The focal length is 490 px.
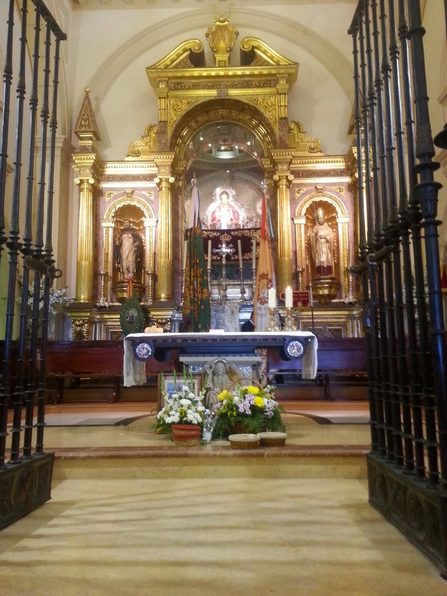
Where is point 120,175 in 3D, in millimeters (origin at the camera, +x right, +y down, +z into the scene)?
(-2285, -2710, 10867)

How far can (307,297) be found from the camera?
889cm

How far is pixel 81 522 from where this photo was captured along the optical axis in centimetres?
265

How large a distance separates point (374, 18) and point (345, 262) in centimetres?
753

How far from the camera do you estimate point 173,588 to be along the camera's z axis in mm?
1856

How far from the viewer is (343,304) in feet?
33.2

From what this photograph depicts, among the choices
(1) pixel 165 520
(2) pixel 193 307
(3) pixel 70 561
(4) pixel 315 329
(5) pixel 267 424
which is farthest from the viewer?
(4) pixel 315 329

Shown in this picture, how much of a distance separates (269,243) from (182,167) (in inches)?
149

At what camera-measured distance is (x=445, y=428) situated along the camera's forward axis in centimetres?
200

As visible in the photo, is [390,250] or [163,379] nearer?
[390,250]

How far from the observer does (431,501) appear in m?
2.05

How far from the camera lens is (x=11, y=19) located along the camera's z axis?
2.94 metres

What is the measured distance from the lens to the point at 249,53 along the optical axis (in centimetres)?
1105

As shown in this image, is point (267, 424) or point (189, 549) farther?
point (267, 424)

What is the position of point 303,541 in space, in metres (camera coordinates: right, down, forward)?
(0.38, 1.16, 2.34)

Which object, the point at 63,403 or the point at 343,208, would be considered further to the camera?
the point at 343,208

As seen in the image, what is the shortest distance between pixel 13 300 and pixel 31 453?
103 cm

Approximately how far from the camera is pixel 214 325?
32.4ft

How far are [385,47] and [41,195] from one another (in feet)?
7.54

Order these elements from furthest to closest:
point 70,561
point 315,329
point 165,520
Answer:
point 315,329
point 165,520
point 70,561

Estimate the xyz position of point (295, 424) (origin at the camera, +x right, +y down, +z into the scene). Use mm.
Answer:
(779, 1371, 5301)

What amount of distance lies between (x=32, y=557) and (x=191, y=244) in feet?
19.1

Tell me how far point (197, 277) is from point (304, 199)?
409cm
